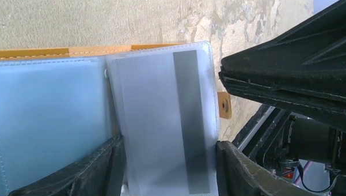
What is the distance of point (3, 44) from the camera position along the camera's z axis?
0.111 meters

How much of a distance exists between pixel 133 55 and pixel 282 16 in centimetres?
30.9

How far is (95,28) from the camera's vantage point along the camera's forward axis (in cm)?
14.3

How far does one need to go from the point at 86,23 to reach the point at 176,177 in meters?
0.101

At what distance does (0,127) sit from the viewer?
4.12 inches

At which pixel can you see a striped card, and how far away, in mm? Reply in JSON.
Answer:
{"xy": [189, 113], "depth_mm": 140}

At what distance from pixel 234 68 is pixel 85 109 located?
0.079 metres

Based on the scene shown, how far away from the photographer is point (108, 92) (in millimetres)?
141

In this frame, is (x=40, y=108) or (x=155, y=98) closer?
(x=40, y=108)

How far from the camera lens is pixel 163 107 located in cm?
14.1

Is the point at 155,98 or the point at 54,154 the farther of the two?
the point at 155,98

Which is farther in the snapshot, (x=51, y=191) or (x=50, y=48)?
(x=50, y=48)

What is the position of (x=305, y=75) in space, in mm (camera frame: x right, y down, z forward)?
(54, -9, 99)

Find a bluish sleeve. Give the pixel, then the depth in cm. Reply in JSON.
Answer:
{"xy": [40, 125], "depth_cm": 11.6}

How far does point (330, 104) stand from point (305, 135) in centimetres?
28.0

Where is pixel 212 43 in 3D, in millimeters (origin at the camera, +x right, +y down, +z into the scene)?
(37, -51, 231)

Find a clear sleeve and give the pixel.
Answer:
[149, 136]

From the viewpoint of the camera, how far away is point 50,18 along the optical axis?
4.93 inches

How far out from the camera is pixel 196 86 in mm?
137

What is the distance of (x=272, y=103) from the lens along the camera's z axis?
0.378 ft
